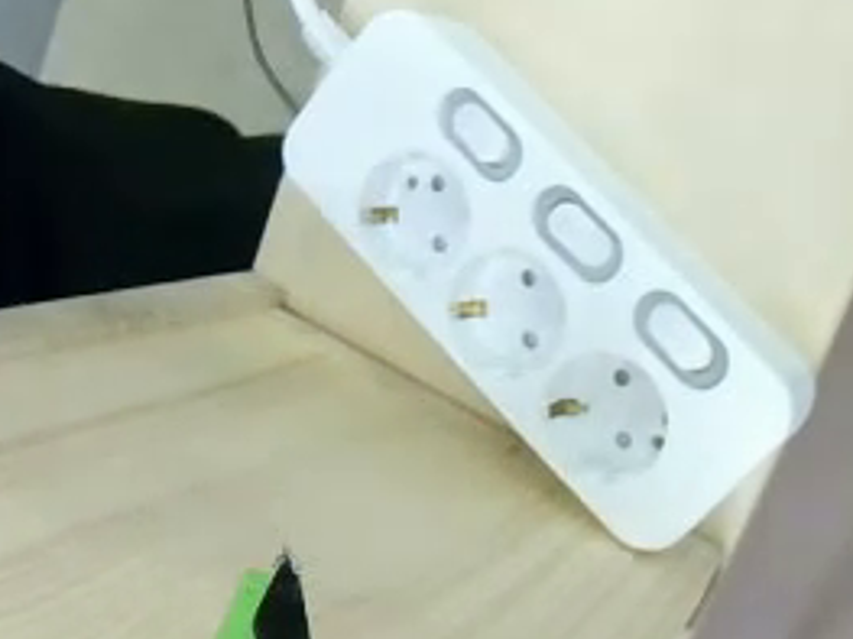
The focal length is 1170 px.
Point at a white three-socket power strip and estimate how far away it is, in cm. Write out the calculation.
Position in the image: (552, 280)
Endpoints: (327, 64), (742, 480)
Size in the image = √((742 − 327)² + (480 − 64)²) = 588 px
Physical size ≈ 18.1 cm
Distance = focal length × physical size / size in the image = 1170 × 18.1 / 588 = 36.0 cm
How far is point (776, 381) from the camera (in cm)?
31.8
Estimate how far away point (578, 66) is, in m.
0.374
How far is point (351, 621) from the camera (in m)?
0.249
